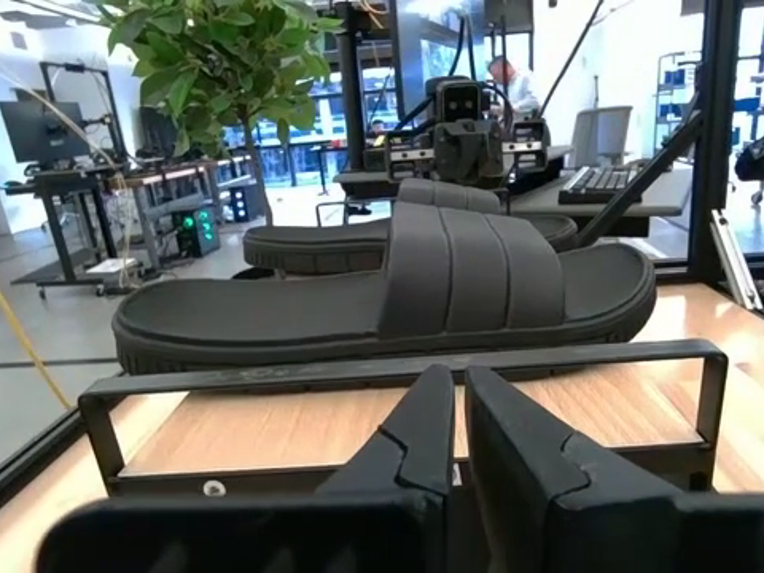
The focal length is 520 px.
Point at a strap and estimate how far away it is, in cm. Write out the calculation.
Pixel: (473, 263)
Edges: (385, 271), (561, 271)
Span in the image = 561 - 385 = 176 px
Real span ≈ 6.4 cm
Depth = focal length × real span / span in the image = 520 × 6.4 / 176 = 18.9 cm
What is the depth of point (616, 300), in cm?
20.3
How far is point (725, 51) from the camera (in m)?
0.618
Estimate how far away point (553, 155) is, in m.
1.317
